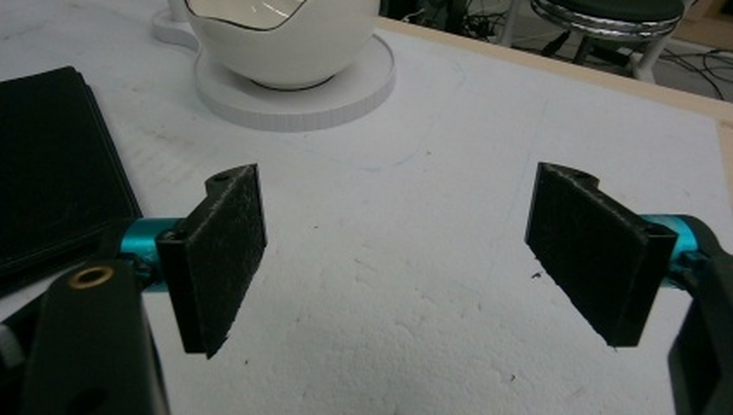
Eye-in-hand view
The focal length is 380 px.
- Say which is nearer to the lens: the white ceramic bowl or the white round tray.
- The white ceramic bowl
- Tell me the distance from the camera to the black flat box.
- 21.0 centimeters
